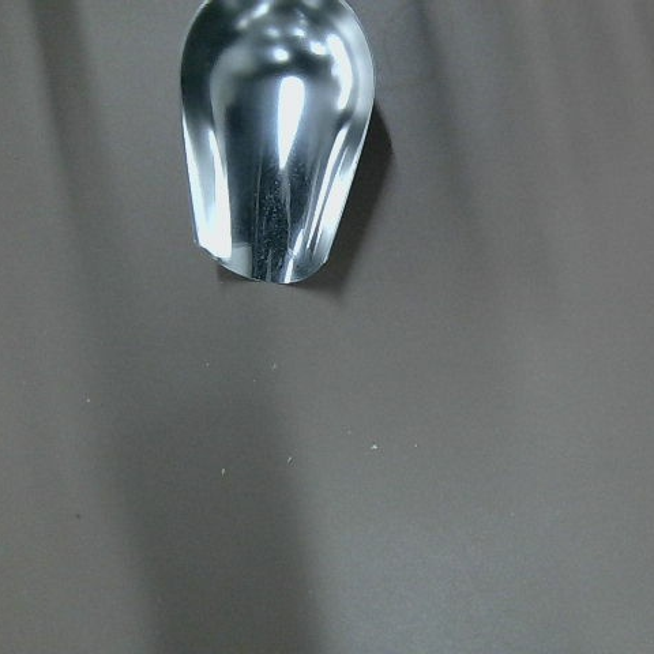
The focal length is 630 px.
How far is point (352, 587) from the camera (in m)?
0.336
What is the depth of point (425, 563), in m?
0.337
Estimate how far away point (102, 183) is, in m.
0.343
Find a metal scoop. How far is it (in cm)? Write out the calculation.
Position in the image: (277, 71)
Opposite edges: (185, 141), (363, 141)
Size in pixels = 363 - 185 = 178 px
True size ≈ 8.9 cm
Distance = focal length * true size / size in pixels = 630 * 8.9 / 178 = 31.5 cm
